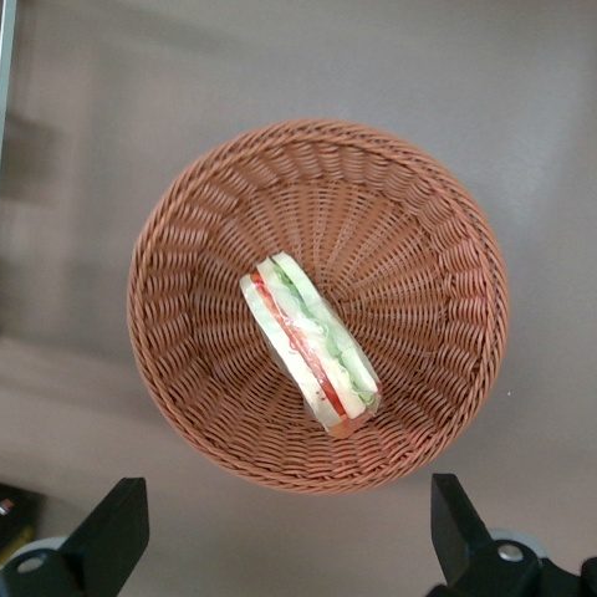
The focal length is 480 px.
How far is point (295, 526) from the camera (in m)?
0.462
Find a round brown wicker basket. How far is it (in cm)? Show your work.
Position in the image: (383, 229)
Opposite edges: (128, 306), (506, 306)
Span in the image = 506 - 128 = 378 px
Actual span ≈ 29.0 cm
Depth = focal length · actual span / span in the image = 480 · 29.0 / 378 = 36.8 cm
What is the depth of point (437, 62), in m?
0.387
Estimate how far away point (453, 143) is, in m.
0.398
